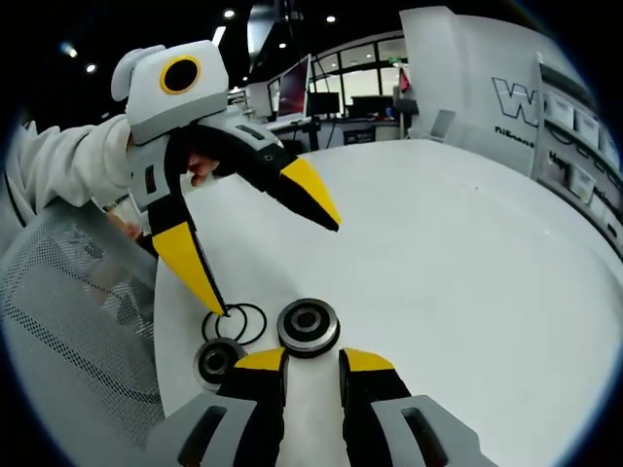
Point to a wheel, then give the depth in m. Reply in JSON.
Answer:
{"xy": [309, 326], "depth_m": 0.130}

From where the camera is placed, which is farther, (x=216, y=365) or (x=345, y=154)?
(x=345, y=154)

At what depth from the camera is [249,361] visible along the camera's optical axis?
8.6 cm

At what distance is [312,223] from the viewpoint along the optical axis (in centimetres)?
26.6

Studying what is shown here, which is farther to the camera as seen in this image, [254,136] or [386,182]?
[386,182]

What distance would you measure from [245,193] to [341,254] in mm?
261

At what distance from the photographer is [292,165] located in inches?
4.59

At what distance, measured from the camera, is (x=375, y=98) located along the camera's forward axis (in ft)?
6.860

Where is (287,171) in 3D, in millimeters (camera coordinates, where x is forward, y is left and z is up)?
(113, 15, 43)

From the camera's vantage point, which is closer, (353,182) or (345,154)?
(353,182)

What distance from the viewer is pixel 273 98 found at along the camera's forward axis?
3.821 meters

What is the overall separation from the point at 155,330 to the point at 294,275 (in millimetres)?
158

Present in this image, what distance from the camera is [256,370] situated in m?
0.079

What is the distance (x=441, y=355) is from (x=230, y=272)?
0.210 m

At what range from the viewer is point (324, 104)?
201.5 centimetres

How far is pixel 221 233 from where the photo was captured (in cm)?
27.2

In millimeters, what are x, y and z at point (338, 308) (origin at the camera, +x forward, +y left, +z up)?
(161, -19, -51)

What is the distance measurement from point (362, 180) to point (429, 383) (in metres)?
0.350
